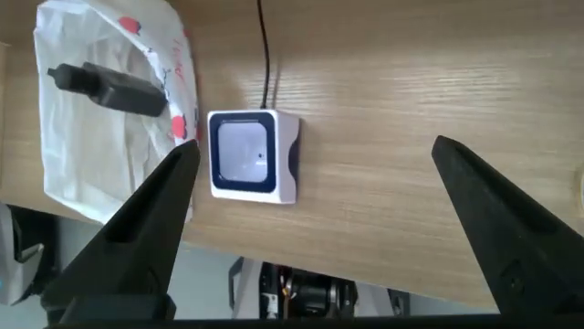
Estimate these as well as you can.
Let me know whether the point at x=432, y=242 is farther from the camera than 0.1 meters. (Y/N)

Y

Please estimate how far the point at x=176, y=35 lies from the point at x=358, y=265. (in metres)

About 0.40 meters

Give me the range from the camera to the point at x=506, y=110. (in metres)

About 0.31 meters

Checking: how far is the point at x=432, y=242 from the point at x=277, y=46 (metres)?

About 0.31 meters

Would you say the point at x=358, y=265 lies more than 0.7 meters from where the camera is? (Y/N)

N

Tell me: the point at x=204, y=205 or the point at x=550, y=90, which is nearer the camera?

The point at x=550, y=90

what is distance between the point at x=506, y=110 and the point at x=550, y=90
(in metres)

About 0.04 meters

